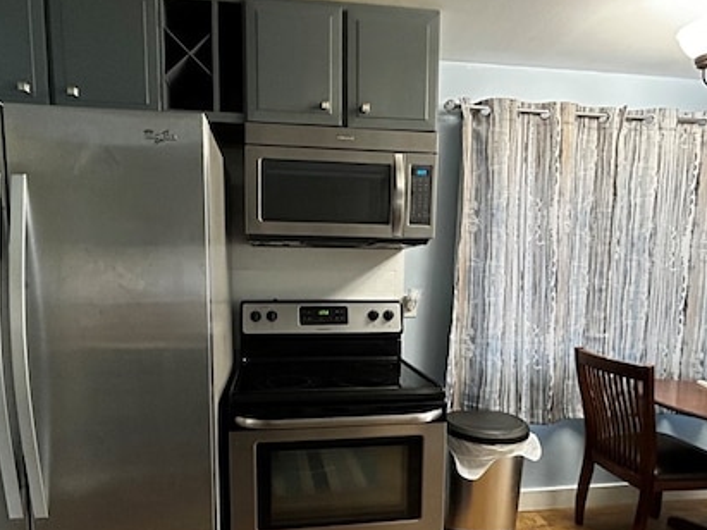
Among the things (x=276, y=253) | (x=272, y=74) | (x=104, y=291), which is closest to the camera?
(x=104, y=291)

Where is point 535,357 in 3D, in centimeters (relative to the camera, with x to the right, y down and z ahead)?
(95, 49, 251)

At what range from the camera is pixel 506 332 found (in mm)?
2466

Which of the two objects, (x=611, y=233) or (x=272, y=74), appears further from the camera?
(x=611, y=233)

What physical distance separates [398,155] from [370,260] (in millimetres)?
583

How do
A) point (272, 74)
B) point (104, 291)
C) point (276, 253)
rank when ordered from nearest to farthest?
1. point (104, 291)
2. point (272, 74)
3. point (276, 253)

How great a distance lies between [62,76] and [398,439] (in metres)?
1.74

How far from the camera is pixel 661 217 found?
2.64m

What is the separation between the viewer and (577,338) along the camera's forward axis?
2.55 metres

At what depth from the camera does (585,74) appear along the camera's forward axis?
2681 millimetres

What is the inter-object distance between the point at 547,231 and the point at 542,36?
876 mm

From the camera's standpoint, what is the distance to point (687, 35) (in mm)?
1815

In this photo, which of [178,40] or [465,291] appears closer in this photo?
[178,40]

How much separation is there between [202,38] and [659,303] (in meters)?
2.57

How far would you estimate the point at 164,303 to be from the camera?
1356mm

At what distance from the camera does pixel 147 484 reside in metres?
1.34

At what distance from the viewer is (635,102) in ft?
8.96

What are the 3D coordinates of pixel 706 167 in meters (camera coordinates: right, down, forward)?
(1.83, -0.49, 2.67)

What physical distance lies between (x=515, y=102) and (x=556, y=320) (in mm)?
1108

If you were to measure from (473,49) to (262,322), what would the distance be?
1619 mm

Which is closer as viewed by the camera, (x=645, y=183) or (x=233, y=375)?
(x=233, y=375)

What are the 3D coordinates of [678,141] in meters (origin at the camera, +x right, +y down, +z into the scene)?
(1.68, -0.62, 2.66)

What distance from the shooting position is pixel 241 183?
2.27 metres
